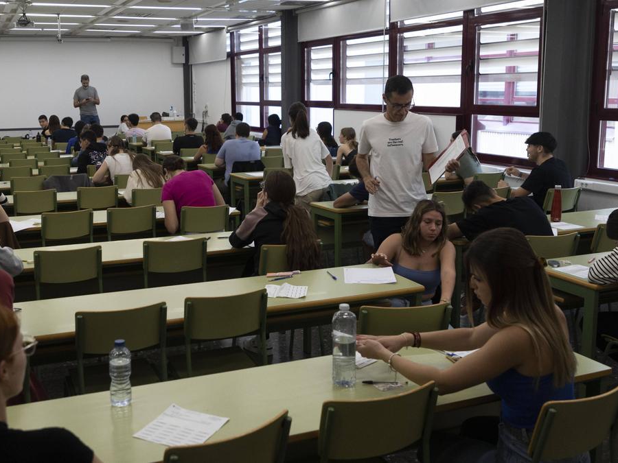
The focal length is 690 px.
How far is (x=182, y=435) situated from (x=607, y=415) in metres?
1.31

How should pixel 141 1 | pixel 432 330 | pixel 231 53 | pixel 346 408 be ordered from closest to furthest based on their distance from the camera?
pixel 346 408 → pixel 432 330 → pixel 141 1 → pixel 231 53

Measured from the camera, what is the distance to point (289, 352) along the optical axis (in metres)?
4.56

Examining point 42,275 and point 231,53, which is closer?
point 42,275

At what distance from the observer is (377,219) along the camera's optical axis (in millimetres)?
4666

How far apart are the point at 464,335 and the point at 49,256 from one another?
101 inches

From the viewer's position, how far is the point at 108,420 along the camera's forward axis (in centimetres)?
212

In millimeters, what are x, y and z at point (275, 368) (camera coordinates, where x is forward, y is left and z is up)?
(2568, 124, -511)

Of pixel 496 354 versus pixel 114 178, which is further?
pixel 114 178

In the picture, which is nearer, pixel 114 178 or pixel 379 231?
pixel 379 231

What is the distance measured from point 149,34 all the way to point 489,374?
59.8 ft

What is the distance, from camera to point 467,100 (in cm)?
961

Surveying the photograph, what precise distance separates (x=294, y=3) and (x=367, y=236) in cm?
781

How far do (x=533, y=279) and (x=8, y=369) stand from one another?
5.08ft

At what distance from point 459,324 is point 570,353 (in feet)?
9.23

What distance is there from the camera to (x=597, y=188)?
24.5ft

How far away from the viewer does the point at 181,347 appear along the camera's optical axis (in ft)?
15.1

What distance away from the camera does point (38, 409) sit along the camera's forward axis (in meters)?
2.18

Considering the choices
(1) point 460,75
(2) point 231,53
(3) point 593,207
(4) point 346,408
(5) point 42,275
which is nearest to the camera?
(4) point 346,408

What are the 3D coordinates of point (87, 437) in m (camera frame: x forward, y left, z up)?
(2.01, 0.65, -0.61)

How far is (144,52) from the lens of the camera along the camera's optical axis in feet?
65.8

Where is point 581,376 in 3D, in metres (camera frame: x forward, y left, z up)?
(2.54, -0.99, -0.53)

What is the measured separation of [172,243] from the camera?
4.38 meters
